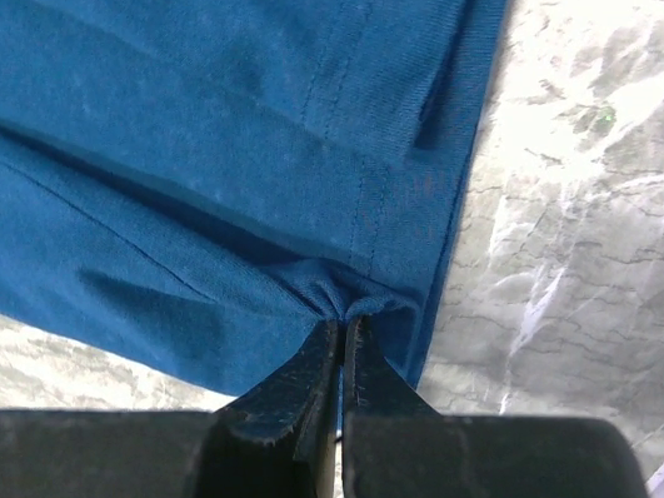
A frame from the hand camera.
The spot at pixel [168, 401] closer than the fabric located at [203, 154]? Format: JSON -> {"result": false}
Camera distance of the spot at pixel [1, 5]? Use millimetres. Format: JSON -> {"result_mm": 151}
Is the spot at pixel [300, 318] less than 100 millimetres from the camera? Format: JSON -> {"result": false}
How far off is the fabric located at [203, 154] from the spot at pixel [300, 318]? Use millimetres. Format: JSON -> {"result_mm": 58}
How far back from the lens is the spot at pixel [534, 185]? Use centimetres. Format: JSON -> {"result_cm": 12.3}
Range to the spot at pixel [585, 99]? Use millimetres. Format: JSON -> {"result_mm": 111}
